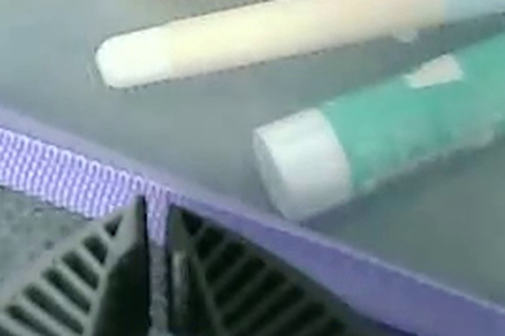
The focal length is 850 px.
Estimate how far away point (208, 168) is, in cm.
18.2
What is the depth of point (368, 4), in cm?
17.9
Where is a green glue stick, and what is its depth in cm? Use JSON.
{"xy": [323, 155], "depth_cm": 16.0}
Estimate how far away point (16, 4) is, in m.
0.199
